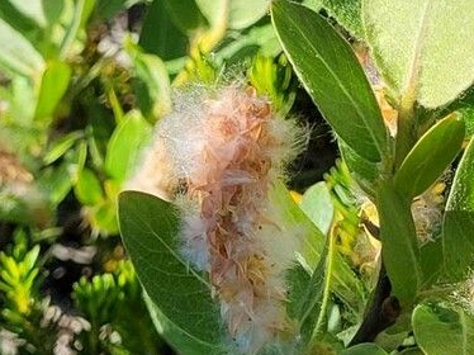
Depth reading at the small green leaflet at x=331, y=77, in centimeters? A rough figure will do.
about 23 cm

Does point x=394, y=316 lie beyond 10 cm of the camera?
yep

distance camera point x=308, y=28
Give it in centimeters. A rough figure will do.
about 22 cm

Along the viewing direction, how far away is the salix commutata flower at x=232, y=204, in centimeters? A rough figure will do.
about 22 cm

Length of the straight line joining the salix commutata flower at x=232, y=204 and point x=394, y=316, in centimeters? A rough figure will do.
about 4 cm

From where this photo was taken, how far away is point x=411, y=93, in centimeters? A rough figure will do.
about 22 cm

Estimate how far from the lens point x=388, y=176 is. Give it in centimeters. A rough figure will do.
about 24 cm

